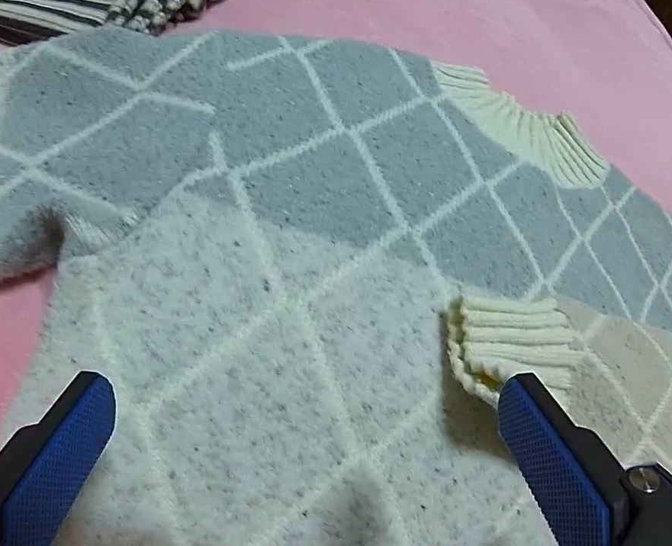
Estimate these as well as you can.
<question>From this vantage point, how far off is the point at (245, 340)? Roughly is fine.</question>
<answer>Depth: 17 cm.</answer>
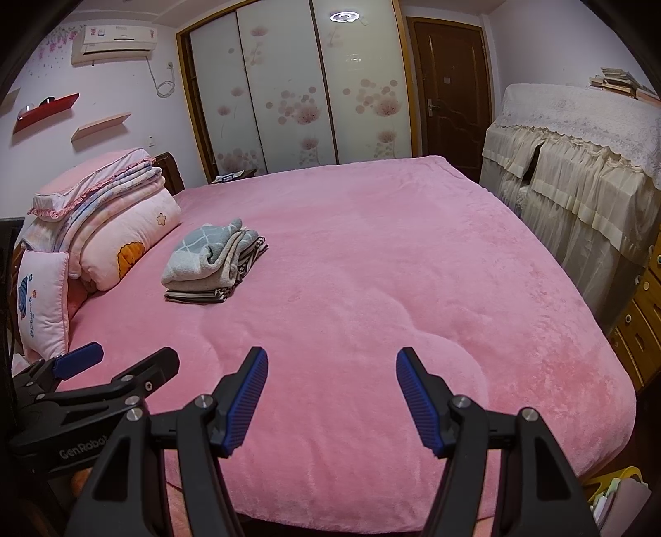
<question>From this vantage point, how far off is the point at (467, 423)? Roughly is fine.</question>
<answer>Depth: 7 cm.</answer>
